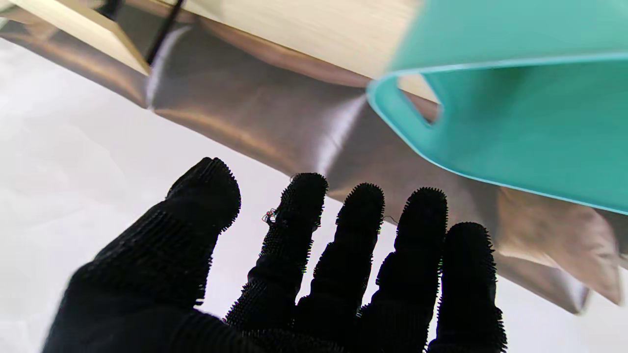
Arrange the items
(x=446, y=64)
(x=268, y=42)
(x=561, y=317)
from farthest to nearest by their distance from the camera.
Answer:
(x=268, y=42) → (x=561, y=317) → (x=446, y=64)

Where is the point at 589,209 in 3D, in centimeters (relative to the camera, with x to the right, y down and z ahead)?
(40.4, 3.1, 37.7)

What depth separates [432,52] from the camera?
144mm

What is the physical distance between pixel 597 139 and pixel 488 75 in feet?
0.335

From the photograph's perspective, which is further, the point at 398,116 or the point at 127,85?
the point at 127,85

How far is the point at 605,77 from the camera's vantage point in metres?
0.226

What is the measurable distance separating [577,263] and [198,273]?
51.1 cm

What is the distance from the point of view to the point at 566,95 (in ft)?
0.775

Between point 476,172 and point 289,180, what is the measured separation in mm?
281

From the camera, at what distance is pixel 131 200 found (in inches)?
19.38

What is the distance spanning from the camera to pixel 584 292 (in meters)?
0.361

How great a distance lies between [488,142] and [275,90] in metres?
0.359

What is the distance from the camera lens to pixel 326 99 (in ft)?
1.541

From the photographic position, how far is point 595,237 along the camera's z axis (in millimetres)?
370

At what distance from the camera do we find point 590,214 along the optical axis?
1.232 feet

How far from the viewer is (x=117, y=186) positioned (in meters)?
0.500

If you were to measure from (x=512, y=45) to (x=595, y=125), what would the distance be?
0.585ft

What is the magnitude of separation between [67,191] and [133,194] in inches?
5.16

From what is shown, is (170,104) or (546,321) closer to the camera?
(546,321)

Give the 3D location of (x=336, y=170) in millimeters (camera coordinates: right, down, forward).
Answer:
(49, -28, 445)

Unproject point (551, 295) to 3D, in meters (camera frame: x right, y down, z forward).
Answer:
(0.338, 0.149, 0.365)

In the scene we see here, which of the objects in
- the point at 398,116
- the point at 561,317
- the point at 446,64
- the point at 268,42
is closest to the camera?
the point at 446,64

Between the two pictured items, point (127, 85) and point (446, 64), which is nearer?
point (446, 64)
